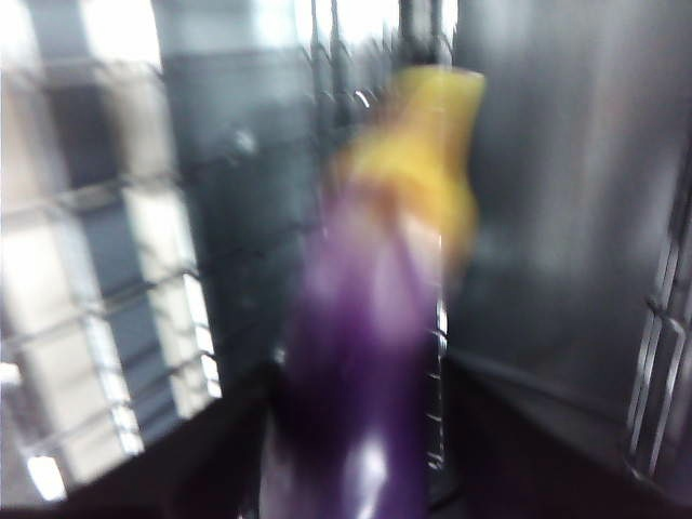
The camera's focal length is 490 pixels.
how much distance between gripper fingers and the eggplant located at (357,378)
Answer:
About 2.2 centimetres.
